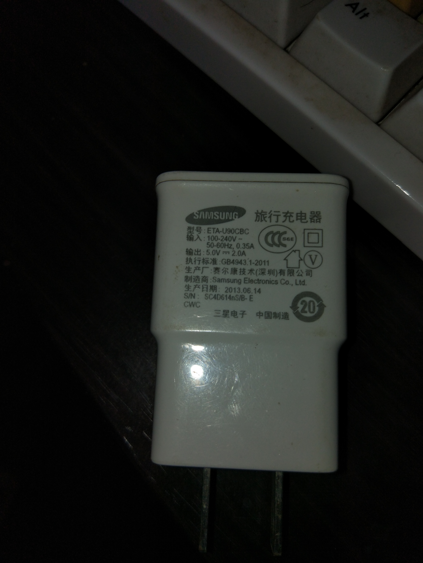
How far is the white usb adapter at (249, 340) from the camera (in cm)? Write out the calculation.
Edge pixels: (251, 173), (247, 469)
Physical size ≈ 5.6 cm
Size in the image = √((251 − 247)² + (469 − 173)²) = 296 px
Focal length ≈ 460 px
Depth = focal length × physical size ÷ size in the image = 460 × 5.6 ÷ 296 = 8.7 cm
